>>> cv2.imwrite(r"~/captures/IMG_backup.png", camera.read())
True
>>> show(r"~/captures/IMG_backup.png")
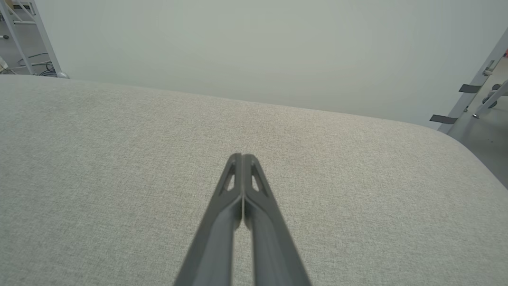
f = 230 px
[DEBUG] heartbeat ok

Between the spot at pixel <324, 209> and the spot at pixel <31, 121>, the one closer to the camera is the spot at pixel <324, 209>.
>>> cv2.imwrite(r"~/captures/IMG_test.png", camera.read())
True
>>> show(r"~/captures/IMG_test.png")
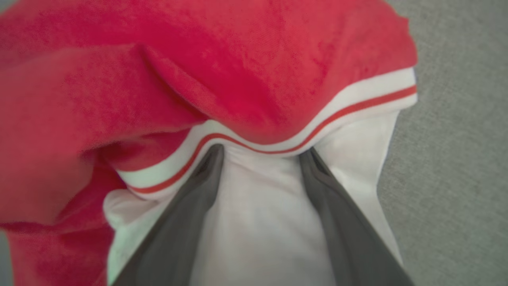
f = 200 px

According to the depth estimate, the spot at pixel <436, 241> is 8 centimetres from the camera.
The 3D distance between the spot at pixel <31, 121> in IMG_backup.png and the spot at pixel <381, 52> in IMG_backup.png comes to 72 centimetres.
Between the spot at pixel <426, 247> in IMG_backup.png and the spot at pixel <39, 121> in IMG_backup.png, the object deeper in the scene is the spot at pixel <39, 121> in IMG_backup.png.
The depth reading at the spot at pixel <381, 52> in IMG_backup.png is 57 centimetres.
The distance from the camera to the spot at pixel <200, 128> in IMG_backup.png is 35 centimetres.
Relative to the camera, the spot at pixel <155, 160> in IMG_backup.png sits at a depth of 29 centimetres.
